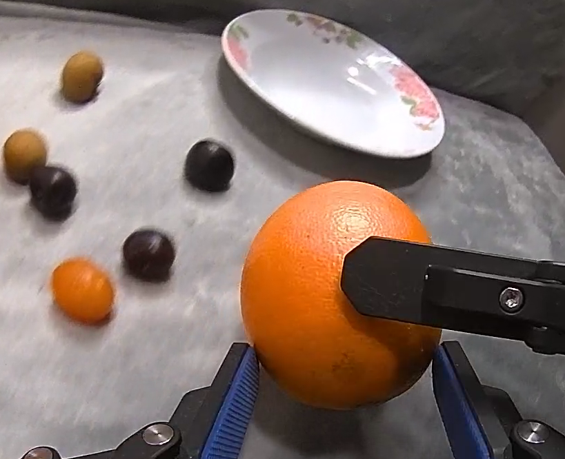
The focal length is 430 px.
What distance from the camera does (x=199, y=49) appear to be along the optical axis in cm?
30.6

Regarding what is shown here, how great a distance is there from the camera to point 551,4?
1.153 feet

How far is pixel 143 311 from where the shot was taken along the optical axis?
170mm

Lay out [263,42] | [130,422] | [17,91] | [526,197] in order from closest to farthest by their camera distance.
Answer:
[130,422] → [17,91] → [263,42] → [526,197]

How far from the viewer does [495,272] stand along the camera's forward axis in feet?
0.270

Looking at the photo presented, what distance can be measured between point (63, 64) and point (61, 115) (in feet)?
0.178

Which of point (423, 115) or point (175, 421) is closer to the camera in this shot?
point (175, 421)

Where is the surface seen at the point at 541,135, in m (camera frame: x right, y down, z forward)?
(0.394, -0.151, 0.556)

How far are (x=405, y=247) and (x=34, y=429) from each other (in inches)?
5.51

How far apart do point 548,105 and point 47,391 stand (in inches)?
24.43

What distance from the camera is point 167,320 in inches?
6.72

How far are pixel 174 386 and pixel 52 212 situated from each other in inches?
3.85

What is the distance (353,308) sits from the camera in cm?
10.4

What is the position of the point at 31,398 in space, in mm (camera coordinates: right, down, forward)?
(-96, 60, 128)

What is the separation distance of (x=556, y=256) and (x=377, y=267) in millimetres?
297

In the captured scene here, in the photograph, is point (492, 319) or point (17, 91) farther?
point (17, 91)

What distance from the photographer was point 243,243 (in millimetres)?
211

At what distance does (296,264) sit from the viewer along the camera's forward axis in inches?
4.40

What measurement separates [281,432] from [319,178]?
0.157 metres

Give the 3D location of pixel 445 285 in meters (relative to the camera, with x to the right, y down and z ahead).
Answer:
(0.034, 0.012, 0.084)

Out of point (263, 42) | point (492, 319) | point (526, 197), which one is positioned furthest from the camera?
point (526, 197)

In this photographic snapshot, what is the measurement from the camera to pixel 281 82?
30.5cm

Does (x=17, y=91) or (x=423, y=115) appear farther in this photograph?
(x=423, y=115)
